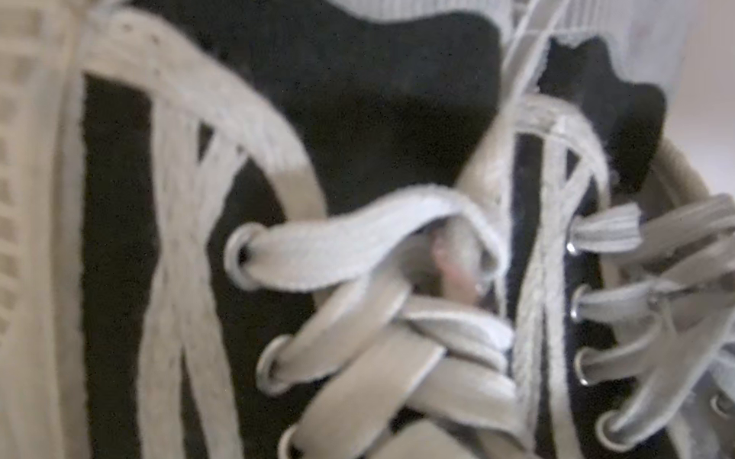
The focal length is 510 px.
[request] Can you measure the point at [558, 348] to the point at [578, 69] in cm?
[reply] 5.3cm
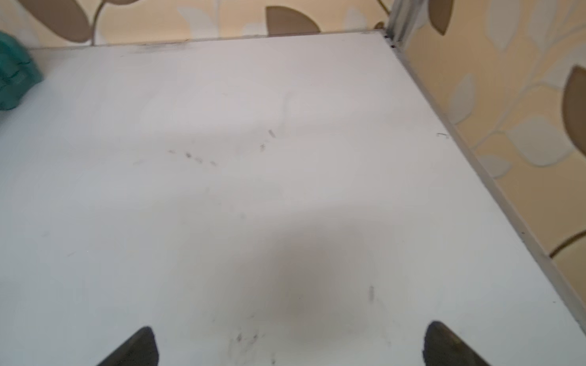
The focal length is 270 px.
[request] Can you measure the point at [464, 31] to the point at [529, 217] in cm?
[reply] 22.9cm
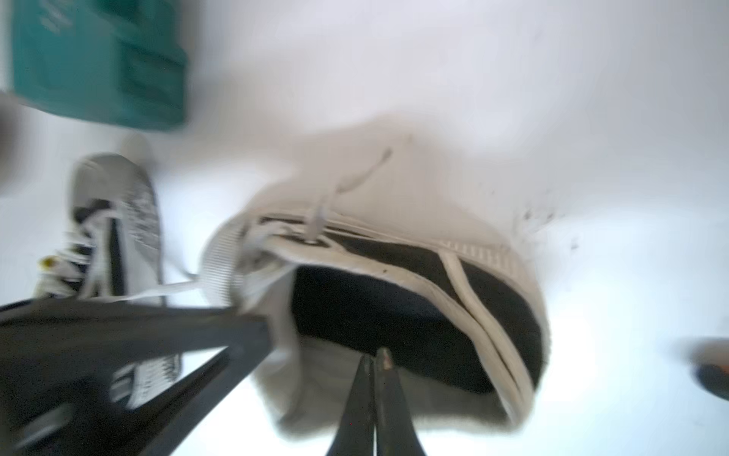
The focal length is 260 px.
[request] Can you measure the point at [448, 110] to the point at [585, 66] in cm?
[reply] 7.6cm
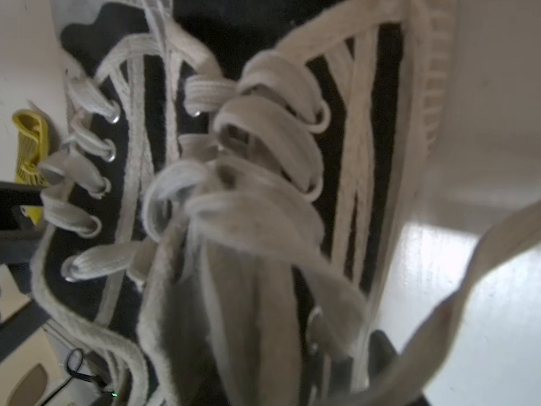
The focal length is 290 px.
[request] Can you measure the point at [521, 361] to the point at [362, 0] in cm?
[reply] 14.5cm
